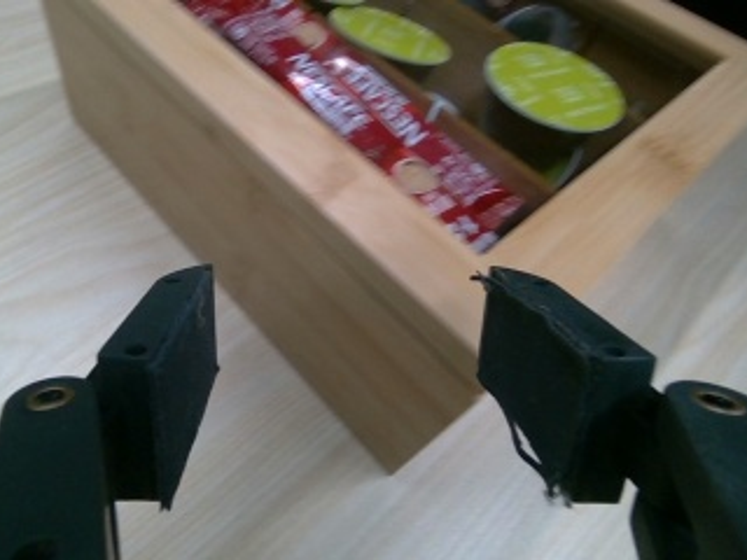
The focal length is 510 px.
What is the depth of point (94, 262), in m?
0.214
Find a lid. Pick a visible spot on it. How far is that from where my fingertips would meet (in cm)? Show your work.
Where the fingertips would meet: at (351, 313), depth ≈ 11.4 cm
Lid: at (549, 85), depth ≈ 18.9 cm
Ahead = object depth − fingertip depth = 18.9 − 11.4 = 7.5 cm
Right of the fingertips ≈ 8.1 cm
Down from the fingertips ≈ -8.1 cm
Total distance = √(ahead² + right² + down²) = √(7.5² + 8.1² + (-8.1)²) = 13.7 cm
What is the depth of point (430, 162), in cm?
17.7
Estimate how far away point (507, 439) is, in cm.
19.5
